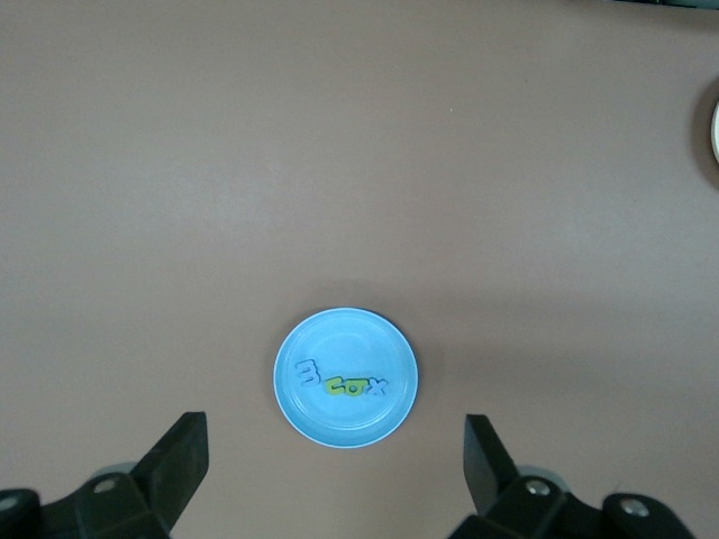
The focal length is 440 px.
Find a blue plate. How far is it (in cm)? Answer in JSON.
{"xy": [337, 427], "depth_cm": 62.4}
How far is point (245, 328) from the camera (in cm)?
62.1
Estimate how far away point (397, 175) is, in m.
0.605
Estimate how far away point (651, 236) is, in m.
0.613
